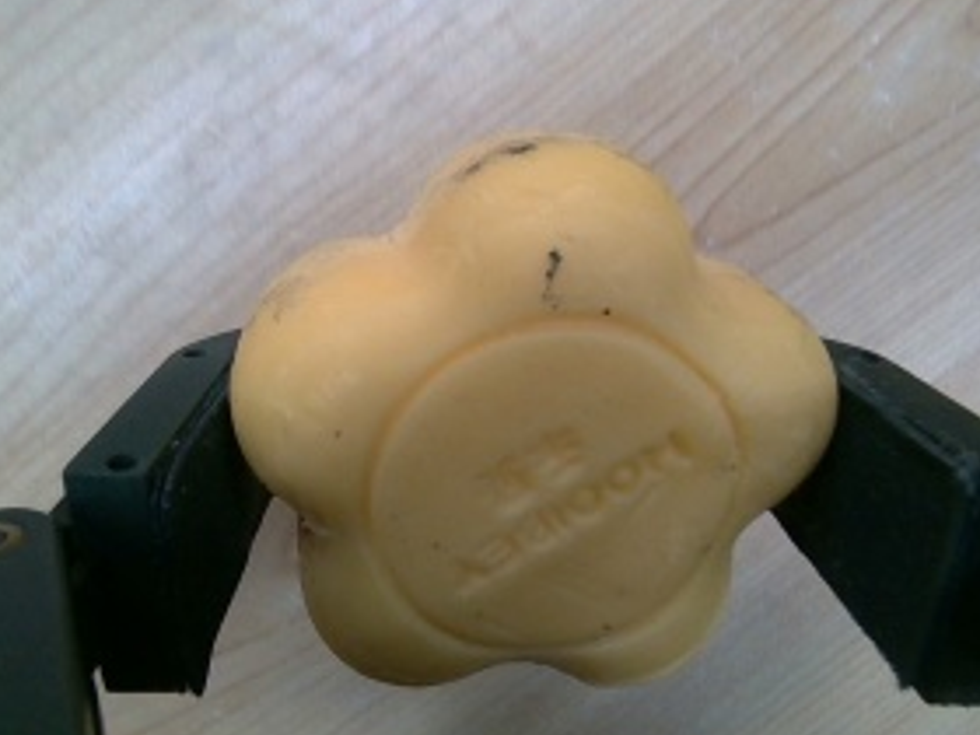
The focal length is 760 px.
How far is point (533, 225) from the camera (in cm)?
6.1
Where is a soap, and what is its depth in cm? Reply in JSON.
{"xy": [537, 397], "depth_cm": 6.4}
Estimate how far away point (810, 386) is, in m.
0.074
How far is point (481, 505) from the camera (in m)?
0.068
